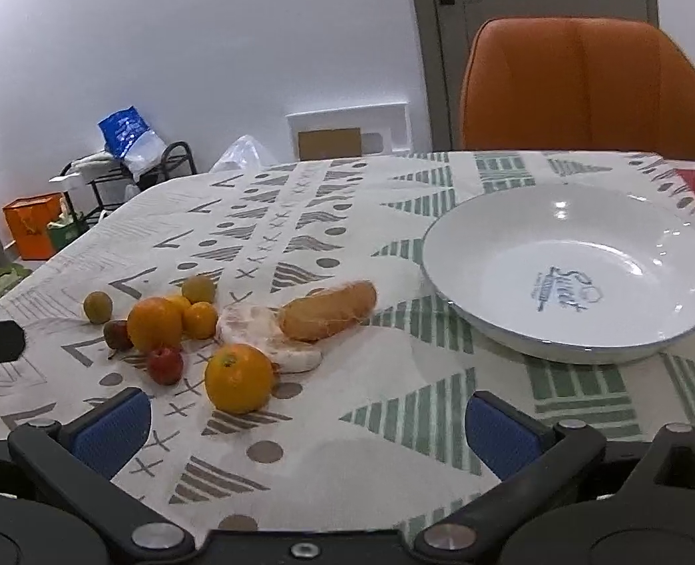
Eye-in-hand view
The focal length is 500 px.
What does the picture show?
A robot gripper faces a cloth-covered table holding a group of small fruits, a bread-like item and a wide white dish, with an orange-brown chair behind it.
If I'm looking through this camera, how far away is the bigger orange near (155, 324)? Reply in plain English.
Approximately 12.4 in.
Which is farther out, the table near (425, 434) or the spot at (543, 96)? Reply in plain English.
The spot at (543, 96), I'd say.
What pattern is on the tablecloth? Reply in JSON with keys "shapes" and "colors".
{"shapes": ["striped triangles", "dots", "crosses"], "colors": ["green", "grey-brown", "white"]}
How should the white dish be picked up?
Grip it gently but securely by the rim and keep it level.
Estimate the camera's range to the spot at (228, 326). Reply in plain English.
Close to 12.5 in.
